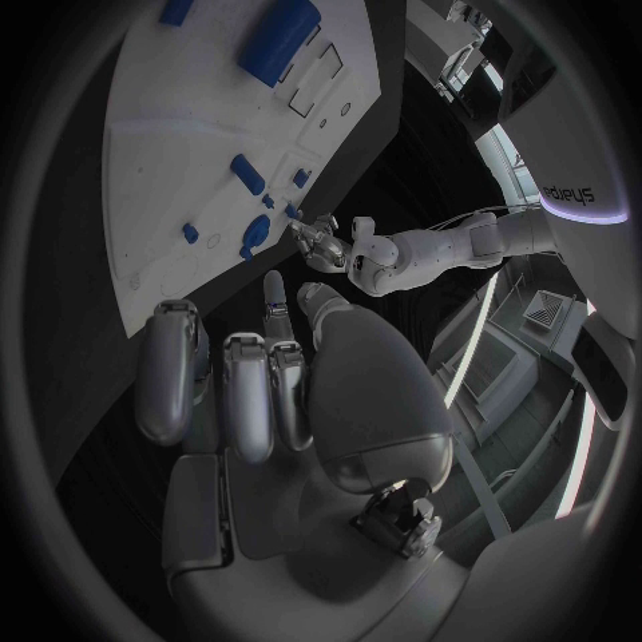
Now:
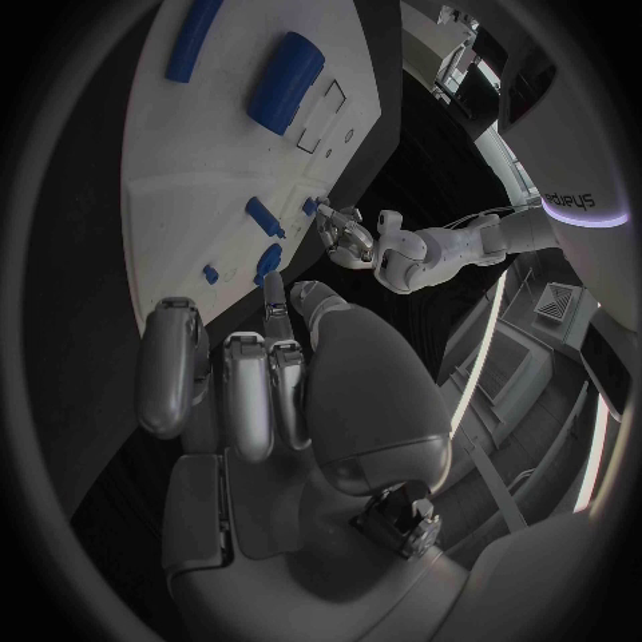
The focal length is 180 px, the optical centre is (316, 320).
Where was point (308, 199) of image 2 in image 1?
[299, 171]
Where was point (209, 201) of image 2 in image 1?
[192, 151]
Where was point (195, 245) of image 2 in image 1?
[175, 198]
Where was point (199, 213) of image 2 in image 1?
[181, 163]
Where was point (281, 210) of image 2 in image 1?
[270, 178]
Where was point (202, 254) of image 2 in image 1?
[183, 211]
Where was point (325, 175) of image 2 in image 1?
[319, 149]
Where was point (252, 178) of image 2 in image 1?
[239, 134]
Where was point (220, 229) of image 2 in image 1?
[202, 185]
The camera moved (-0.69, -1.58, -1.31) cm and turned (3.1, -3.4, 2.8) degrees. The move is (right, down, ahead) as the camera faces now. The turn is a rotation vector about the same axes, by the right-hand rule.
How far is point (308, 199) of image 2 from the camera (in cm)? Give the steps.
Same point in image 1: (299, 171)
Lens distortion: too large to triangulate
Estimated depth ≈ 28.3 cm
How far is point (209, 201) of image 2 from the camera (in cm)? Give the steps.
Same point in image 1: (192, 151)
Lens distortion: too large to triangulate
Estimated depth ≈ 11.6 cm
